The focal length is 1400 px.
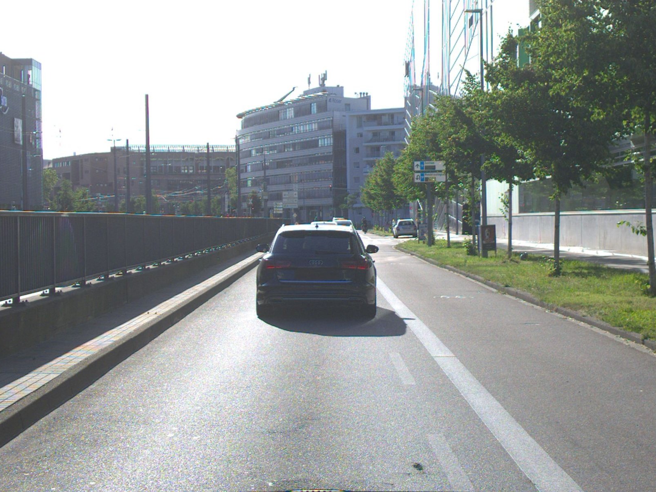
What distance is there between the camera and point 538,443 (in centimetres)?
959

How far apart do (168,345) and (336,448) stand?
7615 mm

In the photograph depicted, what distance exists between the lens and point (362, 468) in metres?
8.72

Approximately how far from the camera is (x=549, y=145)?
3423 cm

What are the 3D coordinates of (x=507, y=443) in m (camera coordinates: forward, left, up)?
(9.65, -1.24, -1.35)

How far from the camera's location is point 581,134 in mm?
32253

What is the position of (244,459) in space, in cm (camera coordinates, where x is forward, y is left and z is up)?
(889, 53, -134)

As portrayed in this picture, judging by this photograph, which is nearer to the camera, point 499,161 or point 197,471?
point 197,471

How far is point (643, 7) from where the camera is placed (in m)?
23.4

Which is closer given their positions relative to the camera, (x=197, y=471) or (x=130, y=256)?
(x=197, y=471)

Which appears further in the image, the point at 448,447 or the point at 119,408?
the point at 119,408

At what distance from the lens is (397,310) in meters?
22.9

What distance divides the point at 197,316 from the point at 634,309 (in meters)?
6.49

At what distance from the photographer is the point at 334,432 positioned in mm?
9961

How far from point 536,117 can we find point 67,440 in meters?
24.4

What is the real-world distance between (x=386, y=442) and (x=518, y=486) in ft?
5.57

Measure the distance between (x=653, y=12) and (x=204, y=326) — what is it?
32.1 ft

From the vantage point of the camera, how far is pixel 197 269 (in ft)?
104

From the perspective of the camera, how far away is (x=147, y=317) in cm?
1891

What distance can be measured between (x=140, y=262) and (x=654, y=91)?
8959 mm

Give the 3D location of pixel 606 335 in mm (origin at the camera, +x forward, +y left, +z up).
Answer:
(17830, -3538, -1132)

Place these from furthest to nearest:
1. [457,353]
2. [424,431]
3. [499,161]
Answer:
[499,161], [457,353], [424,431]

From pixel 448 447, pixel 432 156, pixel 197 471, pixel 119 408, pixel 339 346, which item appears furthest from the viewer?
pixel 432 156
